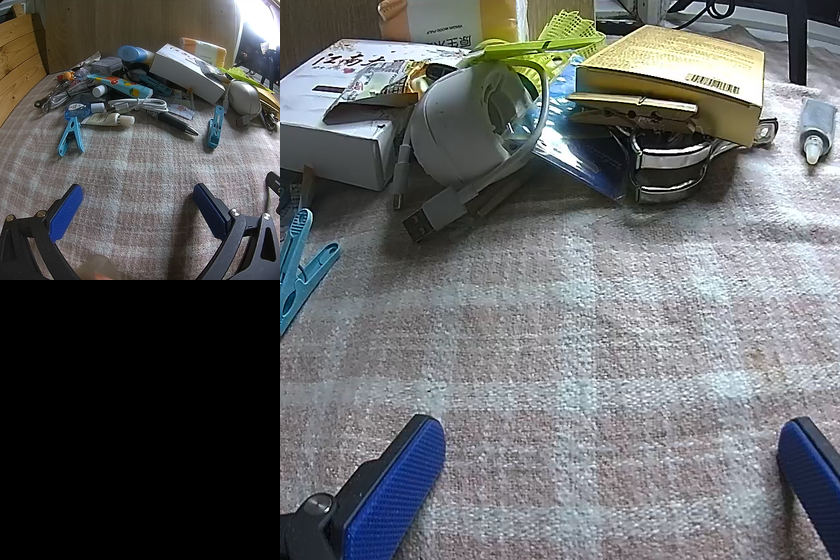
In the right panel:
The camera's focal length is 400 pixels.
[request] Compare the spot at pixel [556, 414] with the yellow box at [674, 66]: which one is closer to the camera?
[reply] The spot at pixel [556, 414].
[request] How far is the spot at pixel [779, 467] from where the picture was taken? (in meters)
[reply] Maybe 0.096 m.
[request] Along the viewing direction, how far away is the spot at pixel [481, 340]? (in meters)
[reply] It's 0.135 m away.
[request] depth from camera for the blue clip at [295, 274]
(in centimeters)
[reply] The camera is 14.9 cm from the blue clip at [295, 274].
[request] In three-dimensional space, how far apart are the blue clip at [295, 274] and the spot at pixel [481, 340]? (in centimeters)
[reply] I'd say 9.5 cm.
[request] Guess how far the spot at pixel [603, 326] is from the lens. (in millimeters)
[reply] I'd estimate 134 mm.
